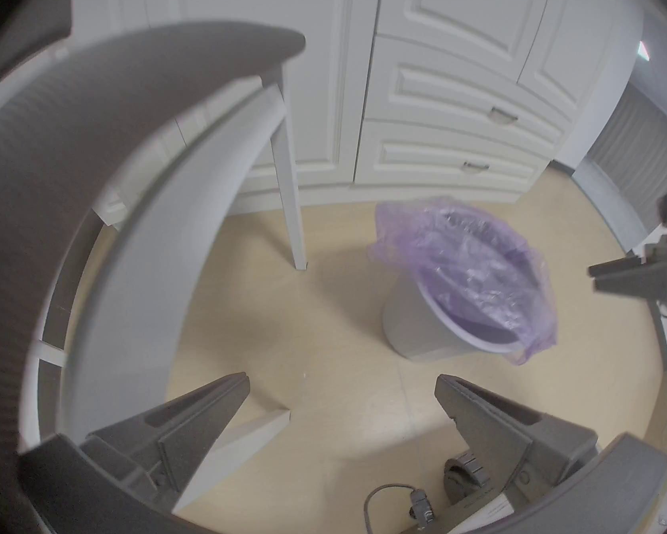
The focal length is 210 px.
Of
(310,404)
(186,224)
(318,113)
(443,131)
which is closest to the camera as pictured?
(186,224)

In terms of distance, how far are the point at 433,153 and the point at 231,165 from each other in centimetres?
57.4

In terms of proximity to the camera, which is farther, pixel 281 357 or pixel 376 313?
pixel 376 313

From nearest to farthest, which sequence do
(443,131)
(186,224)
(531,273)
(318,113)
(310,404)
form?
1. (186,224)
2. (531,273)
3. (310,404)
4. (318,113)
5. (443,131)

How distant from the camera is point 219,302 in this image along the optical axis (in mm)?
445

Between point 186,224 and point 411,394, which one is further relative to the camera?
point 411,394

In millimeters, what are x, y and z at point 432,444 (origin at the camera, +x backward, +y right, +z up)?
(-301, 195, -353)

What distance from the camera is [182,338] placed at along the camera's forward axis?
0.39 meters

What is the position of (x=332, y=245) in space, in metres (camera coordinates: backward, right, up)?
(-0.549, -0.003, 0.058)

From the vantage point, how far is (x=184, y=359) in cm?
36.7

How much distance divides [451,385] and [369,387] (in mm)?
352

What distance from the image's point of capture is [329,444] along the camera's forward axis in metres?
0.31

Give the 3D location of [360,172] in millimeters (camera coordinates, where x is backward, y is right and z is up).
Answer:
(-533, 71, 258)

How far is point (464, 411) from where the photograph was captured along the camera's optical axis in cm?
5.9

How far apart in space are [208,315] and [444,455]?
23.53 inches

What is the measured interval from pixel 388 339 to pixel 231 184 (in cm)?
40.3

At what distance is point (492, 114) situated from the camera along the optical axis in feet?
1.26

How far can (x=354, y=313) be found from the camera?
1.481ft

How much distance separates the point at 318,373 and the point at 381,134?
1.823 feet

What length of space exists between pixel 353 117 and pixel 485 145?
417 millimetres

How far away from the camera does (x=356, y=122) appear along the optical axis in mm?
410

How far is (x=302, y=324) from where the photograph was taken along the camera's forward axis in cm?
43.1

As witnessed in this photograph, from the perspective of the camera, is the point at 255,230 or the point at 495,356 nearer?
the point at 495,356
